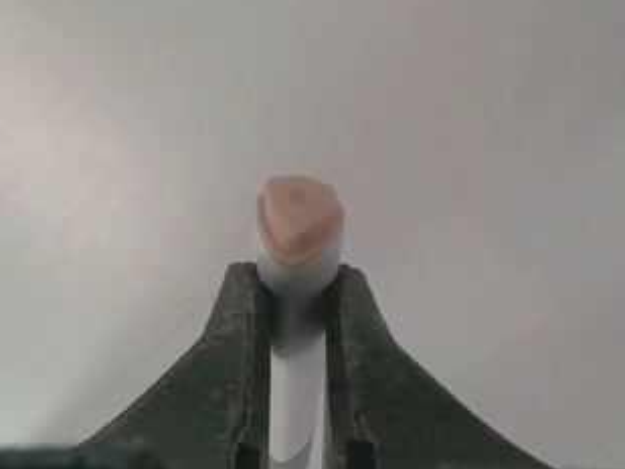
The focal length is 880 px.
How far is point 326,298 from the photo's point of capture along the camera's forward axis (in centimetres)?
12.8

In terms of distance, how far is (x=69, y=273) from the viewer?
306 mm

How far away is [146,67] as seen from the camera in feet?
0.888

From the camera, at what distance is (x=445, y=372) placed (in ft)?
0.999

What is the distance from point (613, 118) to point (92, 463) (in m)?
0.249

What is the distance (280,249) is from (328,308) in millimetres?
11

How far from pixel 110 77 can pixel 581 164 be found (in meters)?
0.149

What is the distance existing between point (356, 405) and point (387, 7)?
185 mm

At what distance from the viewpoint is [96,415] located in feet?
1.090

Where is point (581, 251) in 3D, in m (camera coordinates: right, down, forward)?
(0.086, 0.005, 0.279)

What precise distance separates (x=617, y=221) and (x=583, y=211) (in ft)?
0.037

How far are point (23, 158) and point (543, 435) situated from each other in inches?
7.98

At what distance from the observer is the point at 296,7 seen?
25.7 cm

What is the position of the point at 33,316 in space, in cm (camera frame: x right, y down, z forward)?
(-10.1, 2.9, 31.6)

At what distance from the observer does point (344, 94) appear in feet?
0.874

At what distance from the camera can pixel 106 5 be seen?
264 mm

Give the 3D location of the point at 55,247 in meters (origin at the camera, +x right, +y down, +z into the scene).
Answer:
(-0.089, 0.004, 0.303)

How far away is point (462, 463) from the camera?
7.5 centimetres
